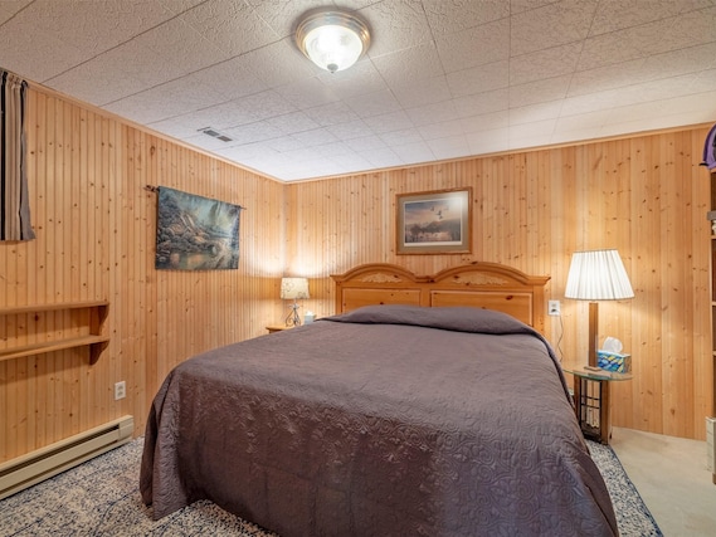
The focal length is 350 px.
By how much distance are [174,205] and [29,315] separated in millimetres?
1250

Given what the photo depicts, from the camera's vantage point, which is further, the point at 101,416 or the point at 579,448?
the point at 101,416

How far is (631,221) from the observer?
2.93 m

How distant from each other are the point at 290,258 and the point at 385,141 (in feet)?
6.29

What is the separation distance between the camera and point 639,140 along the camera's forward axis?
291 cm

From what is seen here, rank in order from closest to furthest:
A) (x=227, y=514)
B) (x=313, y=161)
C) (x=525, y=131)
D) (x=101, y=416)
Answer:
(x=227, y=514) → (x=101, y=416) → (x=525, y=131) → (x=313, y=161)

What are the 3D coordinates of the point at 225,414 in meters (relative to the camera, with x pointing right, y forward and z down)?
(-0.62, 1.59, 0.68)

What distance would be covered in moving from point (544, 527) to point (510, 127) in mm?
2587

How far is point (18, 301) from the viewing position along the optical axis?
1.91m

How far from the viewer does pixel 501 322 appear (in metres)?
2.66

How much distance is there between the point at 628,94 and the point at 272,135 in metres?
2.43

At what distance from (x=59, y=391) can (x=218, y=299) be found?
1403 millimetres

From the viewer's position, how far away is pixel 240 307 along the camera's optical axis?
11.9 feet

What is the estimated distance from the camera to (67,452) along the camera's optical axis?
2.06 metres

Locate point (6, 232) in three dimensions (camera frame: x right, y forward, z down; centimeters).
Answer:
(-197, 185, -20)

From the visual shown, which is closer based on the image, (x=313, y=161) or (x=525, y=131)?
(x=525, y=131)

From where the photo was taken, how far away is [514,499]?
1068 mm

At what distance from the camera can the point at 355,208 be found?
154 inches

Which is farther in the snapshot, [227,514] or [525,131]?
[525,131]

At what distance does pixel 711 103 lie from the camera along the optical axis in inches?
95.0

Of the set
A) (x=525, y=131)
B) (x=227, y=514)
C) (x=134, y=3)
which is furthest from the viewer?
(x=525, y=131)

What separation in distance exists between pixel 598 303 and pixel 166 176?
3657 millimetres

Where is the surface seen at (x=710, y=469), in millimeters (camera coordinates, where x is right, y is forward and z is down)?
(2074, 2186, 1191)
